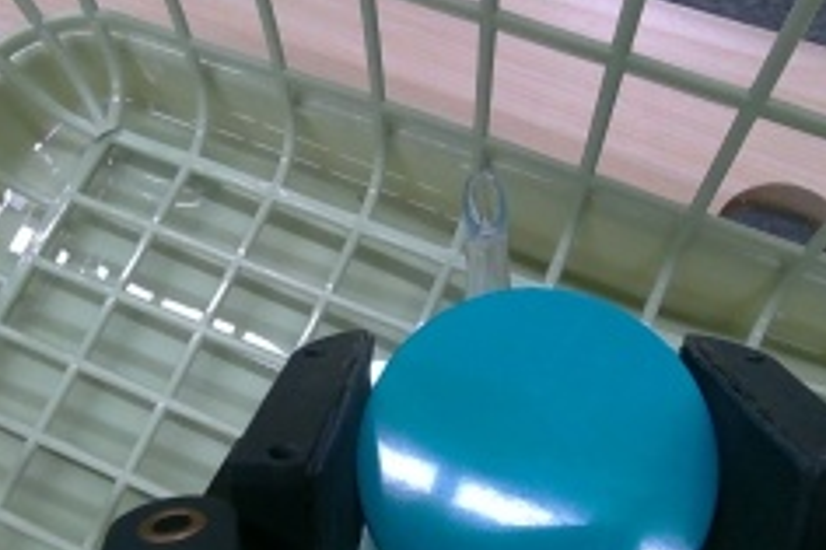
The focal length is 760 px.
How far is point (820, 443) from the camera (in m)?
0.072
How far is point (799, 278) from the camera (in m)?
0.202
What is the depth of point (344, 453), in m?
0.081
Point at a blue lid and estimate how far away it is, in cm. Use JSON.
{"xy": [533, 450], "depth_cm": 7.7}
